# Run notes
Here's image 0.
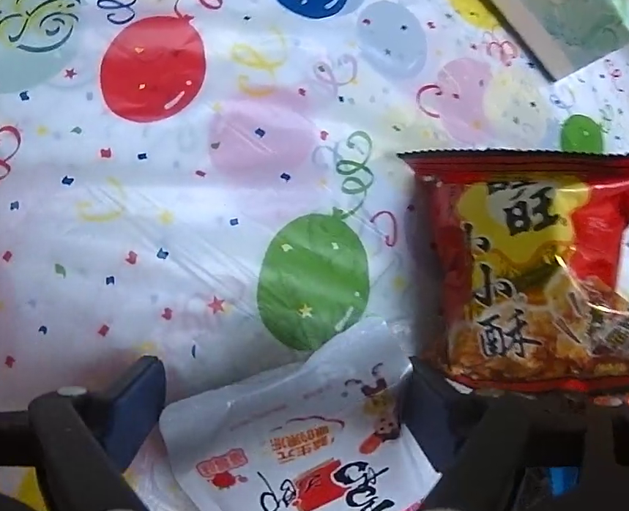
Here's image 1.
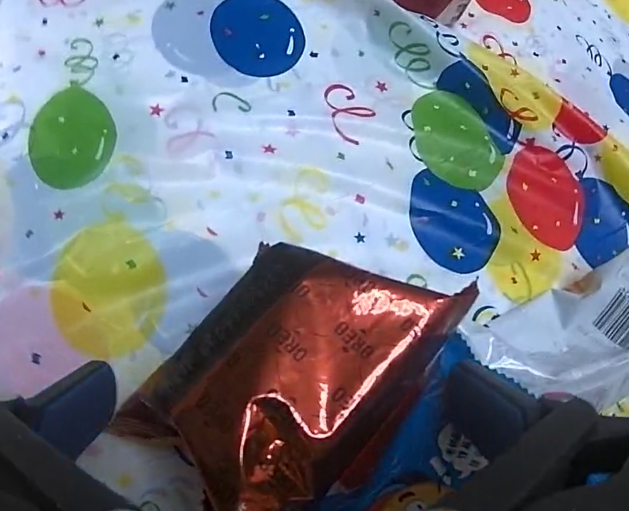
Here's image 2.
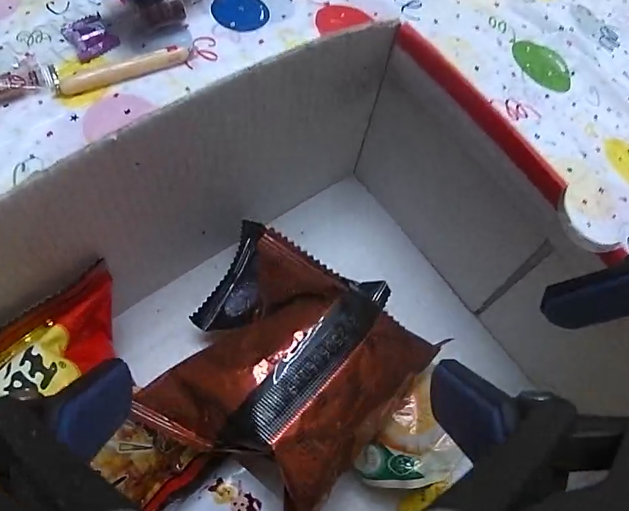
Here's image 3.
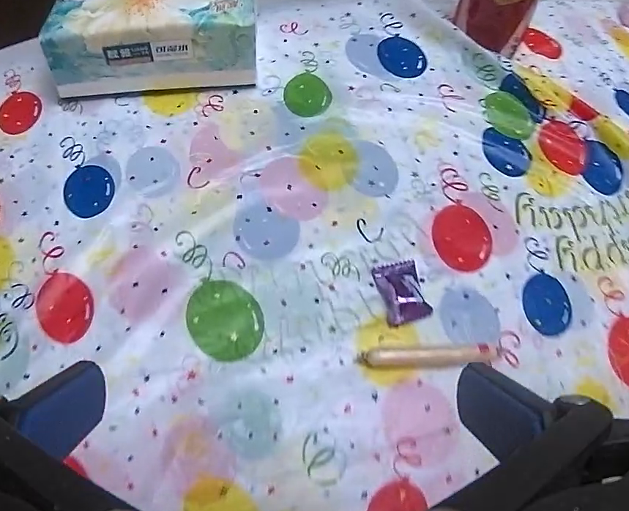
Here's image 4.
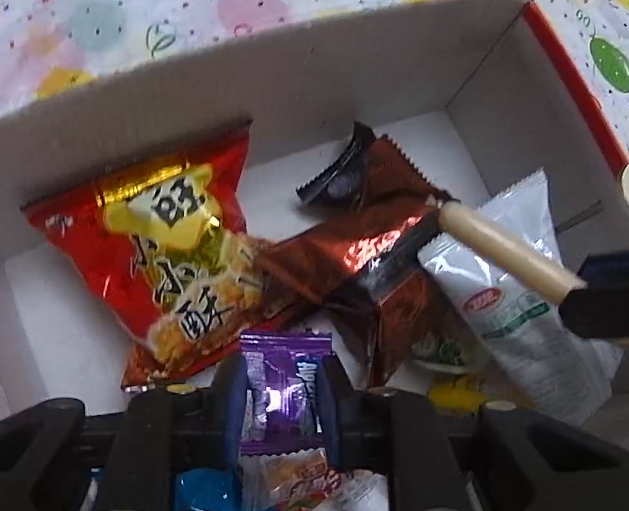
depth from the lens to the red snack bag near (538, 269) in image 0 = 17.0 centimetres.
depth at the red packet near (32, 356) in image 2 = 16.6 centimetres.
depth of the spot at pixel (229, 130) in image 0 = 20.0 centimetres.
